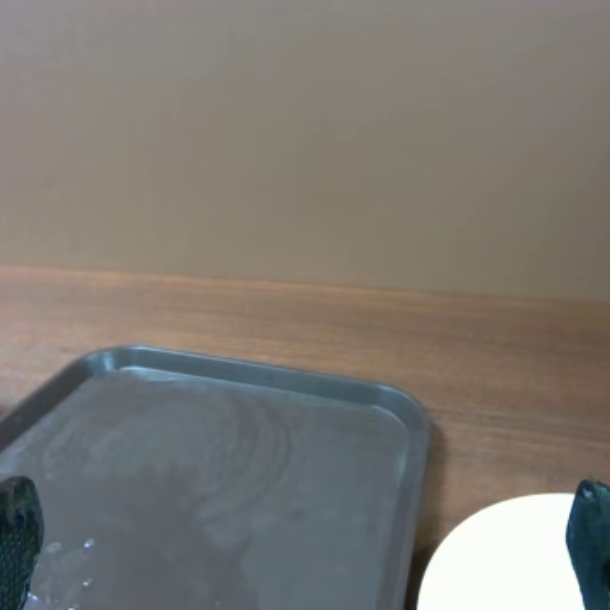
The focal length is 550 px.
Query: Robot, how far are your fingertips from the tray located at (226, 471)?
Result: 28.1 cm
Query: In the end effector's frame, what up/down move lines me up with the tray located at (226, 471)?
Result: 17.9 cm down
